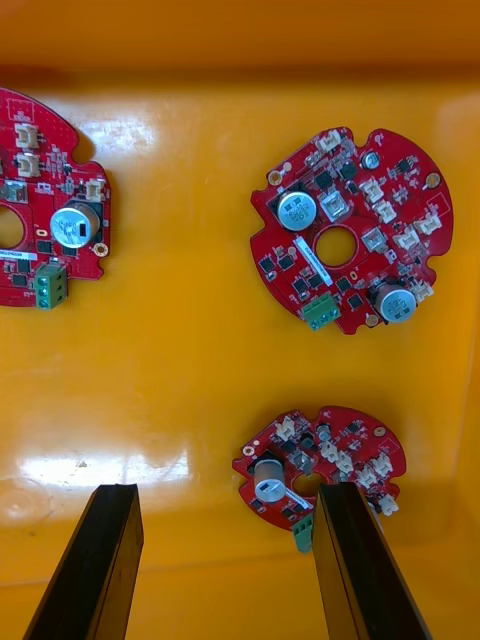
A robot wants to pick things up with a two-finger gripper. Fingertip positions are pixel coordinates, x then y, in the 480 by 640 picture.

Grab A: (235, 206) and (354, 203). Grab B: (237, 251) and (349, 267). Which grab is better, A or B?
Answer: A

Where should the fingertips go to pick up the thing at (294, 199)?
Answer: [[265, 240], [325, 174]]

